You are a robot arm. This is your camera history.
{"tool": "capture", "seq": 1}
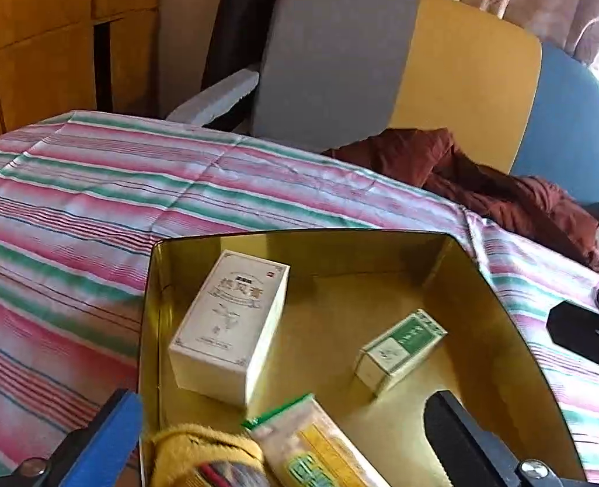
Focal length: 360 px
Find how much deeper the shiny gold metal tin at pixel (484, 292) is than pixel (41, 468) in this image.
Roughly 22.9 centimeters
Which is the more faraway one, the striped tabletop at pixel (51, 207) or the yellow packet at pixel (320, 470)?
The striped tabletop
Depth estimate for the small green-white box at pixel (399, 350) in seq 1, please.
Roughly 24.1 centimeters
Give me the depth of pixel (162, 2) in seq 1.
Roughly 106.4 centimeters
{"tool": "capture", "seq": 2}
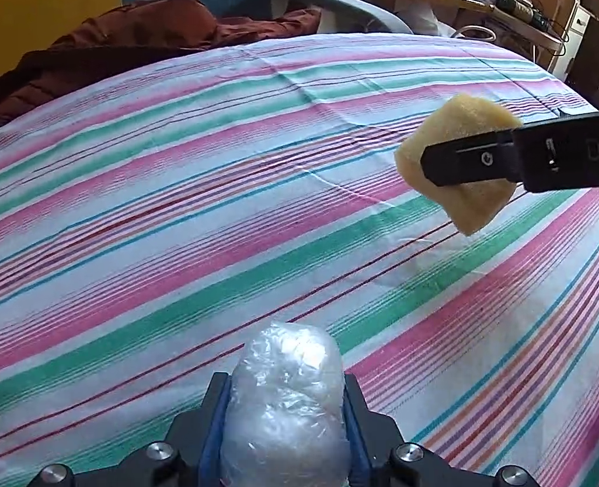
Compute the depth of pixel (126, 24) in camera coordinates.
Roughly 37.3 centimeters
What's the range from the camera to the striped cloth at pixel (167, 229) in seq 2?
Roughly 17.8 centimeters
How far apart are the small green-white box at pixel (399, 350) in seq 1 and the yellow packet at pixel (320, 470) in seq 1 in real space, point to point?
Roughly 10.4 centimeters
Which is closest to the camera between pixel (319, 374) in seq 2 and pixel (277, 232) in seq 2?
Pixel (319, 374) in seq 2
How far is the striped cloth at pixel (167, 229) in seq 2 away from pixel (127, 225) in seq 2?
Roughly 2.4 centimeters
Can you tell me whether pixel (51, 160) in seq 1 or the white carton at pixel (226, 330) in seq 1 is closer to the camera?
The white carton at pixel (226, 330) in seq 1
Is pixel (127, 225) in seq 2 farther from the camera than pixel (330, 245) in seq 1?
No
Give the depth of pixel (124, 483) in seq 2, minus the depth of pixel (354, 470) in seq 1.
-12.1 centimeters
